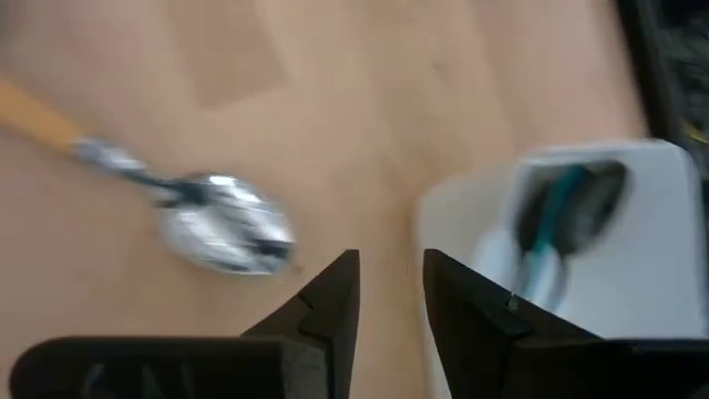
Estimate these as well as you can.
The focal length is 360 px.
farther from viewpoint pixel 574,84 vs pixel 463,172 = pixel 574,84
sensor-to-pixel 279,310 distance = 2.6 inches
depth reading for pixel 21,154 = 5.6 inches
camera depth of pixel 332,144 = 7.8 inches
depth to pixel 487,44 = 9.8 inches
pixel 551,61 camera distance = 10.8 inches
